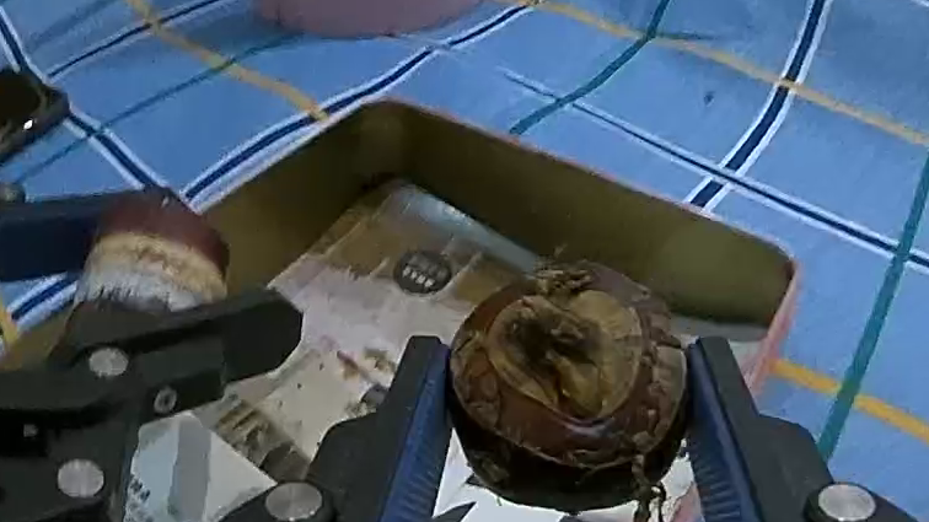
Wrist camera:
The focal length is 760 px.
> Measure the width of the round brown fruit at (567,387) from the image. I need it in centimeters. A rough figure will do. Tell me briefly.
Roughly 4 cm.
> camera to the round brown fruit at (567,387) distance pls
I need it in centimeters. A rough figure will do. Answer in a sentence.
I'd estimate 10 cm.
